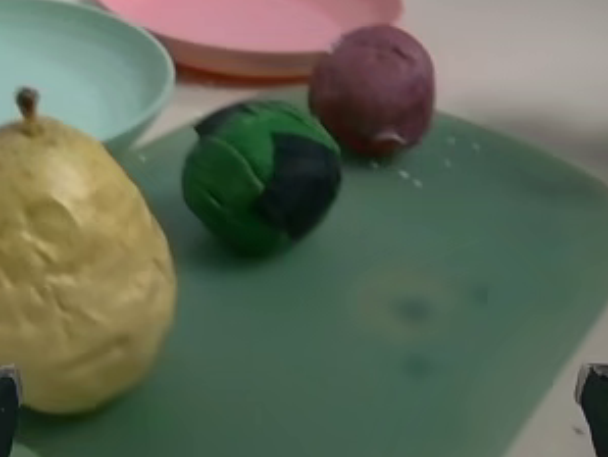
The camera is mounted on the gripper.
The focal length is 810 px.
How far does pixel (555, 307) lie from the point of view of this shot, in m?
It's about 0.316 m away.
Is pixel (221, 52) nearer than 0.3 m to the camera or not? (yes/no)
No
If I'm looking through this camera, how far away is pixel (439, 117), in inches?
Estimated at 17.3 in.
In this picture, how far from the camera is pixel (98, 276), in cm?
About 20.4 cm.
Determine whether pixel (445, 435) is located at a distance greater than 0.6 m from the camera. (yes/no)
No
